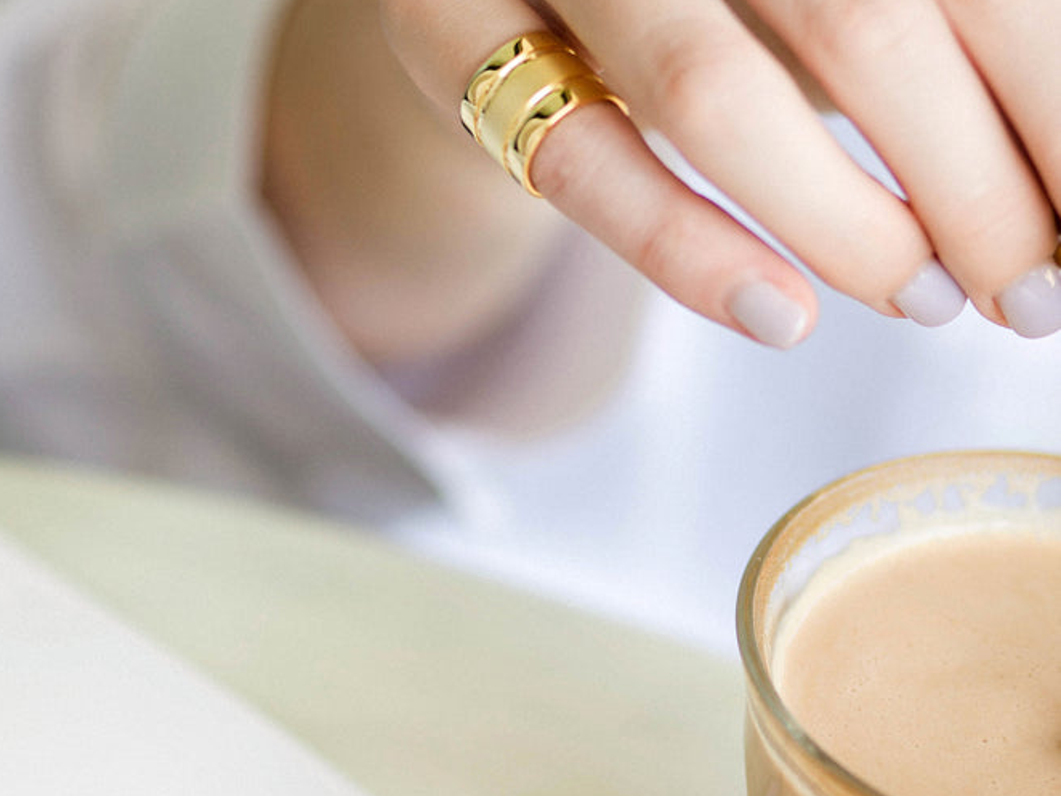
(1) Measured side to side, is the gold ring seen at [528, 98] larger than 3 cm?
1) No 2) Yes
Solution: 1
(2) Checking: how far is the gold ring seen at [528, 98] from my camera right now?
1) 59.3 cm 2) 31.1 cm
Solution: 2
